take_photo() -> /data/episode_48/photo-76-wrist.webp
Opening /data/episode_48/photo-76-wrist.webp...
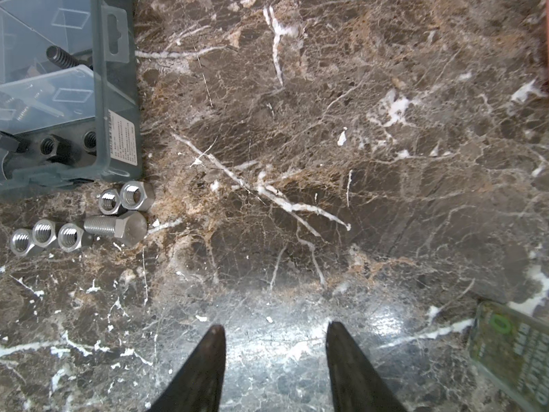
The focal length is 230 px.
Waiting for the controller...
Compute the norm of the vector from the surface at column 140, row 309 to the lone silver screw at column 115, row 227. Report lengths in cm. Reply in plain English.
Close to 7.2 cm.
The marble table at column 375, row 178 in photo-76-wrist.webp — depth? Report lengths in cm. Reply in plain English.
Roughly 18.2 cm.
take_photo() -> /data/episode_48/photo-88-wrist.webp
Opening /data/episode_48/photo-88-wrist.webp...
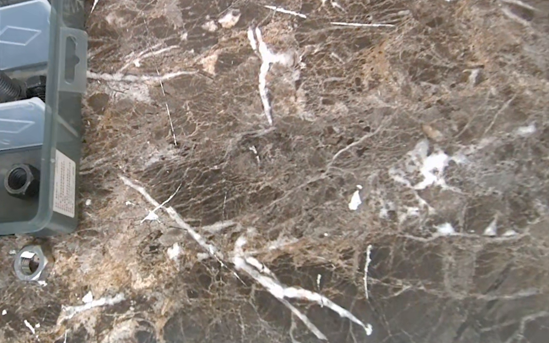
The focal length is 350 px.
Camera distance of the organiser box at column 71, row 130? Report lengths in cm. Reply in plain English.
Maybe 20.4 cm.
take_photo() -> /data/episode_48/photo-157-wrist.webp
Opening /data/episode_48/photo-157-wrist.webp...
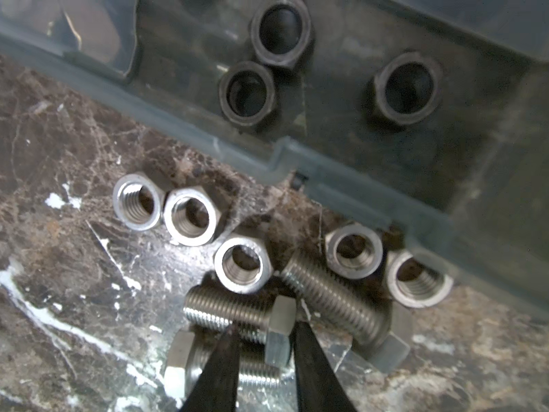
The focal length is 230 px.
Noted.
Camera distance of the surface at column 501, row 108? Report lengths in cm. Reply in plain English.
The surface at column 501, row 108 sits about 8.3 cm away.
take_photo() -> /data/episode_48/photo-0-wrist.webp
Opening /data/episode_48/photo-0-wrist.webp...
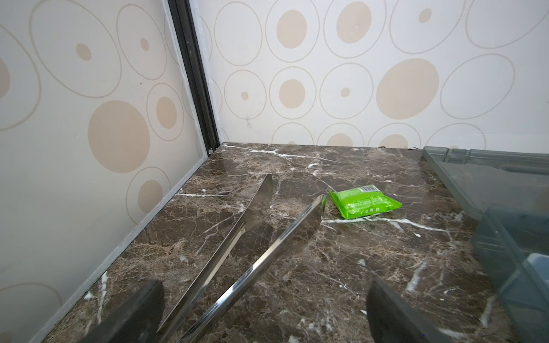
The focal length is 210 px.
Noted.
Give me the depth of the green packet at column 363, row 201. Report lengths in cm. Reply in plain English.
About 28.1 cm.
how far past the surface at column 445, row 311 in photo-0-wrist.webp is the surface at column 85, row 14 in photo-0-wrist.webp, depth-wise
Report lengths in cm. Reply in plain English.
Roughly 6.9 cm.
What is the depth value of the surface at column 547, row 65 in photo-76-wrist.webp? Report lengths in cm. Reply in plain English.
Its depth is about 16.8 cm.
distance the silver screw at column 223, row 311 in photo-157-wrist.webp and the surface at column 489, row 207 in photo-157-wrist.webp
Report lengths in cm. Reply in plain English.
Somewhere around 11.4 cm.
